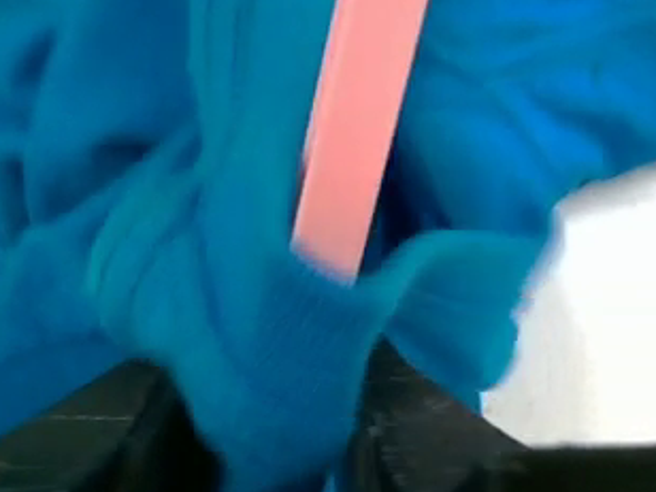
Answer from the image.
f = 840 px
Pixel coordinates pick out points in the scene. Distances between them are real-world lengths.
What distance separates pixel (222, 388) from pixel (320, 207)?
24 mm
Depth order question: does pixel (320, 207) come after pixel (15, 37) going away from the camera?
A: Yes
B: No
B
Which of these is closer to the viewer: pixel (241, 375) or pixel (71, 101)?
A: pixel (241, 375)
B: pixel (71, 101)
A
